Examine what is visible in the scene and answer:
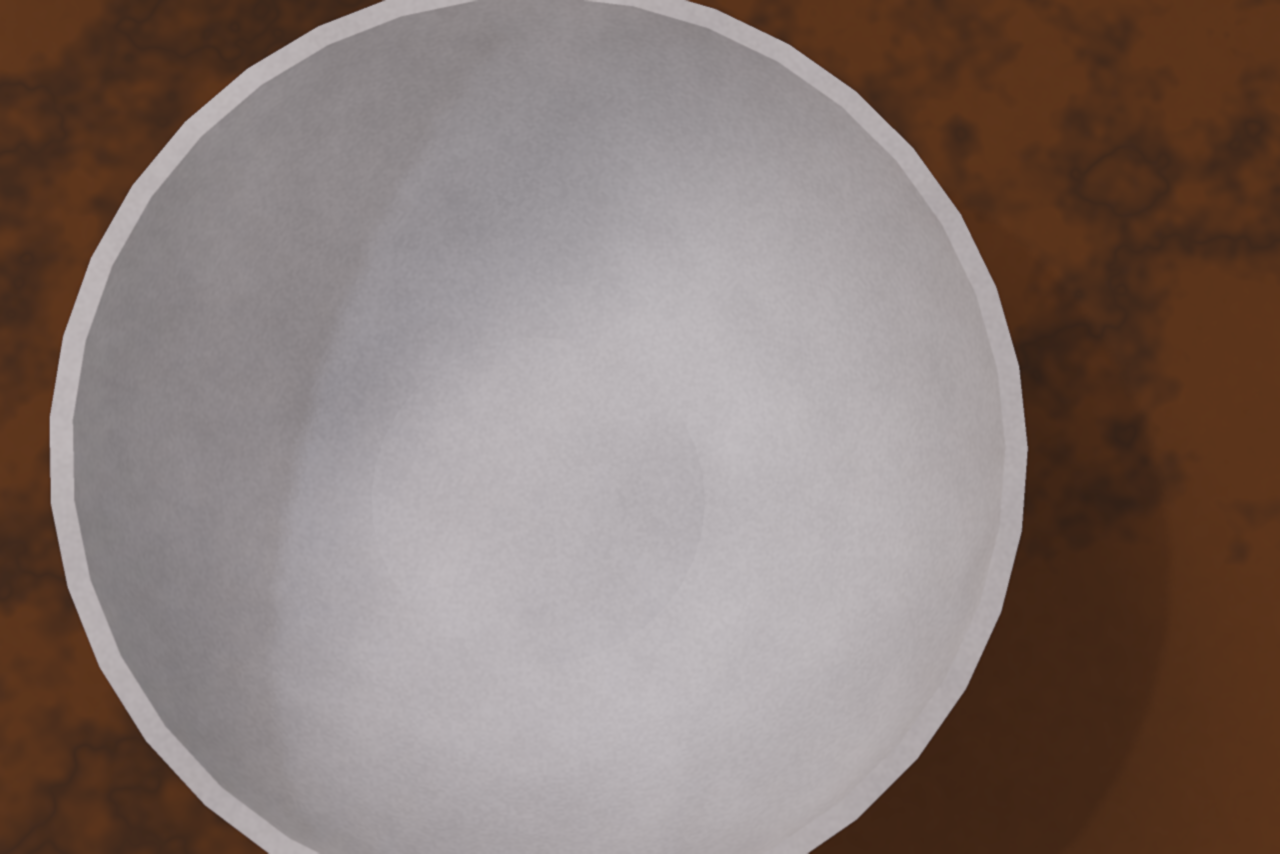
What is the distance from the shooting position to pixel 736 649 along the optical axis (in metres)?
0.36

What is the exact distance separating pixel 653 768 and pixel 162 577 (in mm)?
76

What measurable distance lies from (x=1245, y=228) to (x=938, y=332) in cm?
7.3

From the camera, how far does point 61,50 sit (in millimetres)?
379

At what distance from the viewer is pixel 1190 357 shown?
378 mm

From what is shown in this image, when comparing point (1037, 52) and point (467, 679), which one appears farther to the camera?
point (1037, 52)

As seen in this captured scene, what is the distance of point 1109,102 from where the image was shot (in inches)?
15.22

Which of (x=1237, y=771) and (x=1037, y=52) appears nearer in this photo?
(x=1237, y=771)

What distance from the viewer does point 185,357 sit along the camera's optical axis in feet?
1.12

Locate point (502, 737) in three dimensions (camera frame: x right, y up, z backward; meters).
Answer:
(-0.020, -0.046, -0.352)

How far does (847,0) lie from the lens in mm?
388

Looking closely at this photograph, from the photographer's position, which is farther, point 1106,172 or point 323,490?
point 1106,172

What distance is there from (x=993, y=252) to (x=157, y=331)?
0.437ft

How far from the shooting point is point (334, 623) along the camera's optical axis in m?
0.35

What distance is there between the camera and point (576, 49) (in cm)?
34.3

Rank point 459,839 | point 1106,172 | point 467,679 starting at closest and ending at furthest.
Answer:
point 459,839, point 467,679, point 1106,172

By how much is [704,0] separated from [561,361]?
0.07 meters

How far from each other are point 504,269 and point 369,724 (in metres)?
0.07

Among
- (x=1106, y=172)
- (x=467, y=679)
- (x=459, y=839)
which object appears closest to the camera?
(x=459, y=839)

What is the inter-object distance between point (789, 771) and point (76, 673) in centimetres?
10.9

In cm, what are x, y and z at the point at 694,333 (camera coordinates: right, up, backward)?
(0.8, 1.5, -36.9)

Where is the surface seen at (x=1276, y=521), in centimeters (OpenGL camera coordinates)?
(10.0, -1.5, -37.3)

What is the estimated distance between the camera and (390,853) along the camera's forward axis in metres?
0.32
